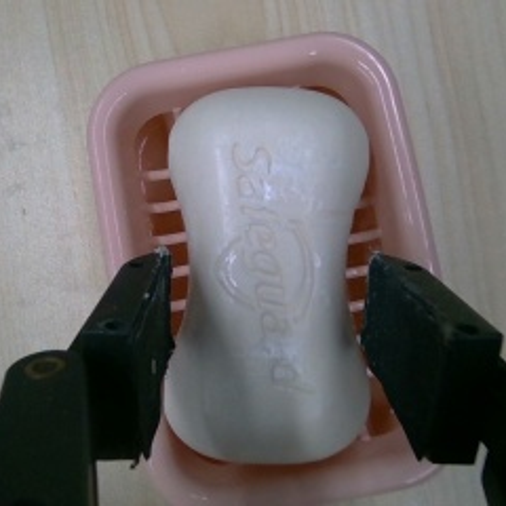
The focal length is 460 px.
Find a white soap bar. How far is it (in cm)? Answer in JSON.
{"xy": [268, 384], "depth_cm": 8.6}
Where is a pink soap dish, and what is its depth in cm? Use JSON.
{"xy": [323, 62], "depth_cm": 12.3}
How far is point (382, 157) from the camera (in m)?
0.12
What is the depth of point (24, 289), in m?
0.15
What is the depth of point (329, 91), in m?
0.13
